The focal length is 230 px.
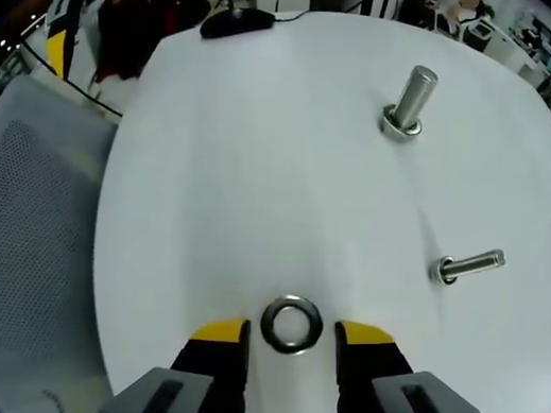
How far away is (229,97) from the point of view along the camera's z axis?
19.0cm

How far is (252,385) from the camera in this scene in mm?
101

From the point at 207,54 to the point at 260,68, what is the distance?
0.089m

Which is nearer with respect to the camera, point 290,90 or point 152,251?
point 152,251

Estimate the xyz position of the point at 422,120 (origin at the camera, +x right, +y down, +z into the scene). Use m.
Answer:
(0.138, -0.086, 0.172)

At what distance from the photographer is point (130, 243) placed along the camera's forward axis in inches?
5.56

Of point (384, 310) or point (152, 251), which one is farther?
point (152, 251)

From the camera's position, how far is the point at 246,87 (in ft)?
0.637

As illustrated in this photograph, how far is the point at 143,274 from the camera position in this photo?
132 millimetres

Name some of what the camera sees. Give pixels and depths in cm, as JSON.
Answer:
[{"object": "large steel washer", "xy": [292, 325], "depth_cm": 11.5}, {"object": "large bolt", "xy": [409, 101], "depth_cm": 12.9}]

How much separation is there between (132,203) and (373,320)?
19.1 cm

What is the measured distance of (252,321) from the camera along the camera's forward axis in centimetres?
11.8

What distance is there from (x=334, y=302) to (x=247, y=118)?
0.499ft

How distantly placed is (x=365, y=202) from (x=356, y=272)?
0.155ft

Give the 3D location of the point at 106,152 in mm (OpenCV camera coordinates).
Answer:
(-181, -62, 188)

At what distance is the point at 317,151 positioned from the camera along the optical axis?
0.159 meters

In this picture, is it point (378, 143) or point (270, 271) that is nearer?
point (270, 271)

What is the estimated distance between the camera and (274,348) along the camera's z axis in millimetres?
110
